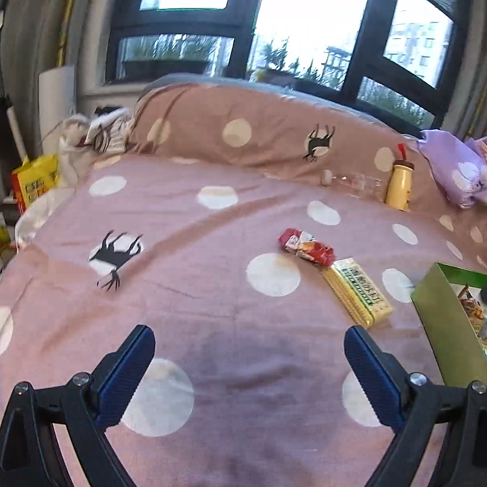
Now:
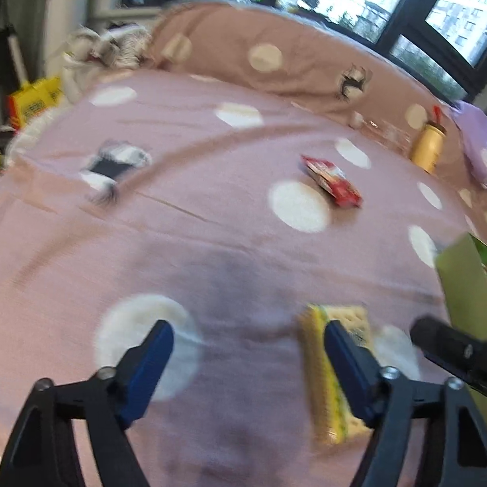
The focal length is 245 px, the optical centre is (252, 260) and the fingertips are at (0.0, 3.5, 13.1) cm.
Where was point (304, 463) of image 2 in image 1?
[288, 484]
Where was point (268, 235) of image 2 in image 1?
[245, 303]
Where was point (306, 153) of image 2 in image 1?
[279, 224]
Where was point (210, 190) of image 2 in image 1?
[196, 270]
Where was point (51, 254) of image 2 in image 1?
[70, 327]
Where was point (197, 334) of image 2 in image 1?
[190, 386]
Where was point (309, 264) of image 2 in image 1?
[282, 324]
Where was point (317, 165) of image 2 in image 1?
[289, 234]
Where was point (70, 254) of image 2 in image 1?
[87, 328]
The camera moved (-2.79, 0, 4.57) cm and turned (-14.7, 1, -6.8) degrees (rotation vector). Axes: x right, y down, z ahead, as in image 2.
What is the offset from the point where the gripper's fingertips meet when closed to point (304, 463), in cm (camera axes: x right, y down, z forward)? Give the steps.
In image 1: (288, 484)
Lens distortion: too large to triangulate
Depth by eye ≈ 12.2 cm
Right of the camera ≈ 3.6 cm
Down from the camera ≈ 13.9 cm
From the fingertips = (right, down, depth) - fingertips = (3.6, 13.9, 12.2) - (0.0, 3.5, 13.1) = (3.6, 10.4, -0.9) cm
Between the fingers? no
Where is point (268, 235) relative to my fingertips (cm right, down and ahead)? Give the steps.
In image 1: (245, 303)
Lens distortion: small
With the camera's turn undone = (245, 303) rotated by (14.7, -1, 6.8) degrees = (240, 238)
Parallax in x = 240 - 268 = -28 px
Pixels from centre = 240 - 252 = -12 px
Depth = (focal length * move right - pixels from centre * move ahead) / parallax = (245 * (-2.79) - (-12) * 4.57) / (-28) = (-683.55 - (-54.84)) / (-28) = -628.71 / (-28) = 22.5 cm
Right of the camera = (x - centre x) * depth / focal length = (268 - 252) * 22.5 / 245 = 1.5 cm
Down from the camera = (y - centre y) * depth / focal length = (235 - 260) * 22.5 / 245 = -2.3 cm
From the fingertips = (right, down, depth) - fingertips = (1.5, -2.3, 22.5) - (0.0, 3.5, 13.1) = (1.5, -5.8, 9.4) cm
Between the fingers? no
